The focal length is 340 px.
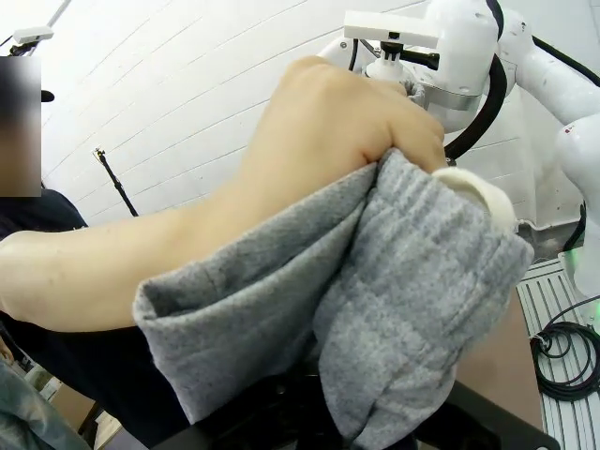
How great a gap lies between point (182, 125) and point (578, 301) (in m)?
2.051

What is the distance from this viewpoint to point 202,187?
2.130m

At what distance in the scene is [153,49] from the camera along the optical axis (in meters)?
1.658

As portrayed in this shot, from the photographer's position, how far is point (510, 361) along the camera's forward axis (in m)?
0.414

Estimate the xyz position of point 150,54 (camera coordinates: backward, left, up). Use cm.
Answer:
(-168.0, 87.7, 102.5)

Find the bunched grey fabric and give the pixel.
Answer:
(412,309)

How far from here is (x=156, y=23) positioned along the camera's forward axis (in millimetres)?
1562

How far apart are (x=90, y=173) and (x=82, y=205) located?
440 millimetres

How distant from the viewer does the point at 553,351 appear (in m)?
0.475

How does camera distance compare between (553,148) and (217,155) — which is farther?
(217,155)

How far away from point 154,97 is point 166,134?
0.816ft

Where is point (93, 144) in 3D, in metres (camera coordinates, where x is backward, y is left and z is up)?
(-2.165, 1.545, 0.633)

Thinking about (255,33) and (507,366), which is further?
(255,33)

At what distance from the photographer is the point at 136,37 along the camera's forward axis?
1628mm

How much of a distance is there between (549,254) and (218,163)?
198.0cm

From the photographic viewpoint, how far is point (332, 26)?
143.6 cm

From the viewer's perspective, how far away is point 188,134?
1940 mm
